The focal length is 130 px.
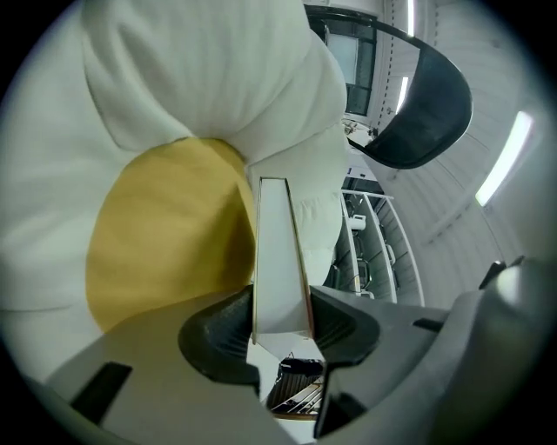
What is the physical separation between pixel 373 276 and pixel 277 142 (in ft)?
6.443

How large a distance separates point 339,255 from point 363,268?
0.388m

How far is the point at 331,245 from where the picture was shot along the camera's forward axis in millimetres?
532

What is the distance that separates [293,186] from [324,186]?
4.40 inches

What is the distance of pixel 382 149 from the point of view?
1.295 feet

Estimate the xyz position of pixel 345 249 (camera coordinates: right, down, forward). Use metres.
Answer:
(0.840, 0.362, 1.511)

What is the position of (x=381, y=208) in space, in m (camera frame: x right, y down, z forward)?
(1.877, -0.230, 2.004)

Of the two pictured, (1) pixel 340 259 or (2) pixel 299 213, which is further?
(1) pixel 340 259

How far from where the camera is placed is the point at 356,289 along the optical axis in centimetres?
108.1

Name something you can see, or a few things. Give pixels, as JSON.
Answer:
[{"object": "yellow cushion", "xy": [166, 235]}]

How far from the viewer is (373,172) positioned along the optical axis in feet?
11.576

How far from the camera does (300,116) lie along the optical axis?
0.611ft

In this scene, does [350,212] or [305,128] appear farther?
[350,212]

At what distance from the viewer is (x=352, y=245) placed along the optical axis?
1.383 metres

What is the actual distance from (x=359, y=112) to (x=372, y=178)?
2628 mm

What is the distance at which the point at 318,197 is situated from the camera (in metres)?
0.401

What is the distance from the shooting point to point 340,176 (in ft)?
1.283

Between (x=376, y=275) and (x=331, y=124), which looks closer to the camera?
(x=331, y=124)
